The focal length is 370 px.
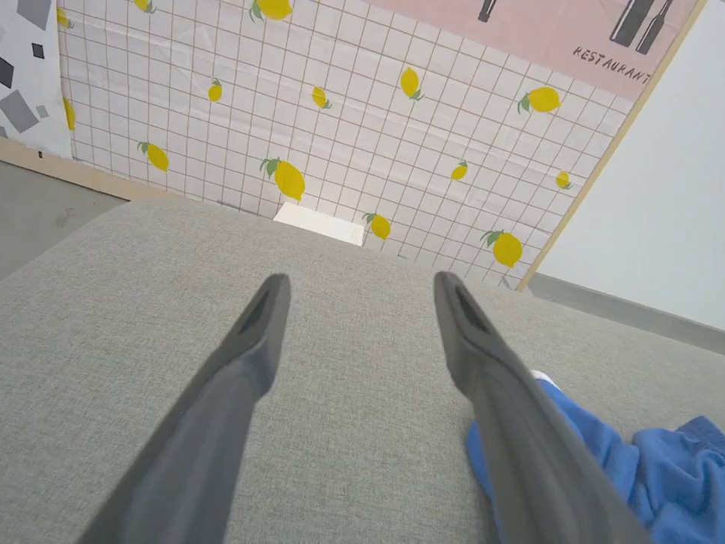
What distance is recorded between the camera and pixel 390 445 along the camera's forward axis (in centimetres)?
23.9

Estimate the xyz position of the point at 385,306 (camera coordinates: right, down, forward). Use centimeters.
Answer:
(2.2, 3.2, 35.2)

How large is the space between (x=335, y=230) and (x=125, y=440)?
0.732 metres

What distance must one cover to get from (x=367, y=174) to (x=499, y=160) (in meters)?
0.303

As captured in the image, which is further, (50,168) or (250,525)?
(50,168)

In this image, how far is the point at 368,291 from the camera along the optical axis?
36.6 cm

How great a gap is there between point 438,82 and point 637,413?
679 mm

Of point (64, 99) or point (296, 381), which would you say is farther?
point (64, 99)

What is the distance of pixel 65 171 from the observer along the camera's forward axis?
3.034 ft

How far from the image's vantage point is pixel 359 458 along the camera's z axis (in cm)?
22.6

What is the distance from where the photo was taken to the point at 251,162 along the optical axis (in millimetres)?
876

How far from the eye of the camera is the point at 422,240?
0.963 meters

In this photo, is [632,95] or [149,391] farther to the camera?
[632,95]

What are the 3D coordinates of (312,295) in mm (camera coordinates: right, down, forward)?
(-46, 20, 334)

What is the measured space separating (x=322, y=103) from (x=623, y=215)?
914 millimetres

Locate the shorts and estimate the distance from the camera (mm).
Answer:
(665, 476), 229 mm

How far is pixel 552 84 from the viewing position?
748mm

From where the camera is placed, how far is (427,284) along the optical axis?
0.417 meters
